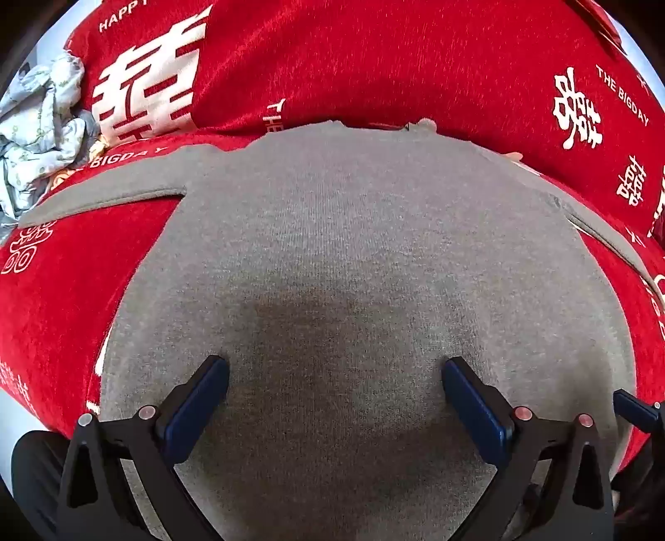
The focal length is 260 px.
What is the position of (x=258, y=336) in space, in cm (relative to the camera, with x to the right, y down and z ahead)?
(-3.5, 2.5, 11.1)

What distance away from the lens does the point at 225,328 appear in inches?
4.42

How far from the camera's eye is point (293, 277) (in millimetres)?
130

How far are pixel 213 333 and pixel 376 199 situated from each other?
0.134 meters

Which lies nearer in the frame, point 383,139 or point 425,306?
point 425,306

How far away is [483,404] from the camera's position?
0.069 meters

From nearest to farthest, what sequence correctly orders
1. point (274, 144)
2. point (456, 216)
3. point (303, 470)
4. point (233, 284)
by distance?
point (303, 470), point (233, 284), point (456, 216), point (274, 144)

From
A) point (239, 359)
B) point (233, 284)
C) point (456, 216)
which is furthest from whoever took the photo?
point (456, 216)

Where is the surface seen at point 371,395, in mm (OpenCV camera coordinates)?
(15, 46, 97)

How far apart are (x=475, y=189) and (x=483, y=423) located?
7.60 inches

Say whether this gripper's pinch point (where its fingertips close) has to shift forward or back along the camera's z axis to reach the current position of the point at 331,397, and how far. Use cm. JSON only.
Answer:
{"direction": "back", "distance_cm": 3.4}

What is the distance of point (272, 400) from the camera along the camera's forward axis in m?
0.094

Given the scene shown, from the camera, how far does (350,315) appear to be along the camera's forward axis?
0.119 m

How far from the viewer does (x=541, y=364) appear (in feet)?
0.322

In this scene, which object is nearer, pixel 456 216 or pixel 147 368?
pixel 147 368

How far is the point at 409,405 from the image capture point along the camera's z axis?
0.094 m

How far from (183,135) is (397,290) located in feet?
1.472

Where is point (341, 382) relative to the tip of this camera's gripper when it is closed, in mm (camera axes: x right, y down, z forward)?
(3, 6, -30)

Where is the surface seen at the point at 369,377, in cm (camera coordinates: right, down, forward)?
(1.4, 4.0, 10.2)

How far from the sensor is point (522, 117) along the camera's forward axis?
0.884ft

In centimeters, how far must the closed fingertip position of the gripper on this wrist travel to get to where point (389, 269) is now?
5.2

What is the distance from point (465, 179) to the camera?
198 millimetres

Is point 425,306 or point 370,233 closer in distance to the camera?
point 425,306

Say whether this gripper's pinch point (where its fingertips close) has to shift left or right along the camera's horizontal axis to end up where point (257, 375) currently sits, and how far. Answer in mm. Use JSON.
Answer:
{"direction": "left", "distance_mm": 33}

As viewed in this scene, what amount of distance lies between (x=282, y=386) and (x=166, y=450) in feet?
0.185

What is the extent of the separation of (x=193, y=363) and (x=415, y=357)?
0.334 ft

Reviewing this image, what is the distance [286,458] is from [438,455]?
61 mm
